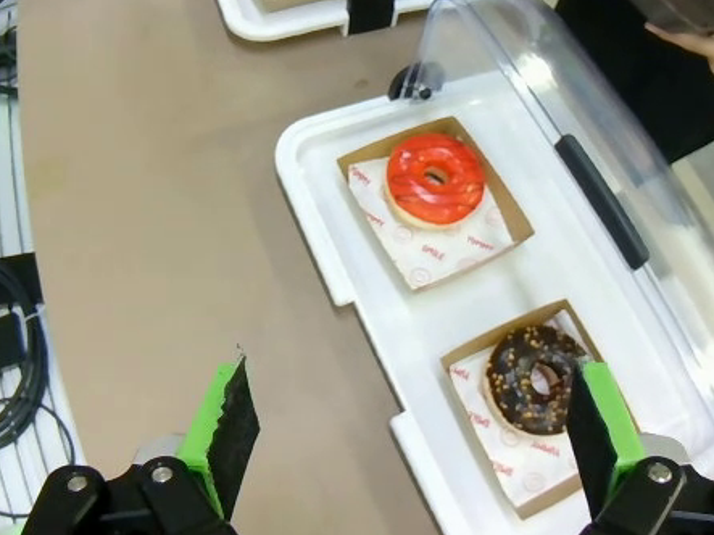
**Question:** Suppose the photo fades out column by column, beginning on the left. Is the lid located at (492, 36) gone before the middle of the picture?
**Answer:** no

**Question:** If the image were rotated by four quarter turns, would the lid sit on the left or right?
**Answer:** right

